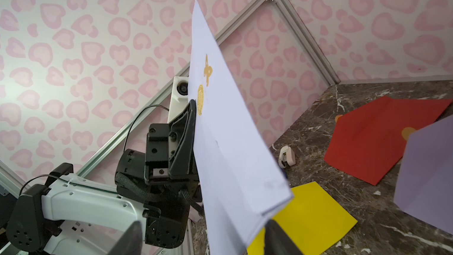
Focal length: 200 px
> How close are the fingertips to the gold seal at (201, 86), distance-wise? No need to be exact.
11 cm
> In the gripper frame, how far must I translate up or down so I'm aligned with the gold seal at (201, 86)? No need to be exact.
3 cm up
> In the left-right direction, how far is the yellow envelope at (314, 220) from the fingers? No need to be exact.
23 cm to the right
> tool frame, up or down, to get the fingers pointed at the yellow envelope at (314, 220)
down
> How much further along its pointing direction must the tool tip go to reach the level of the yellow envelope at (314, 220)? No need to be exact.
22 cm
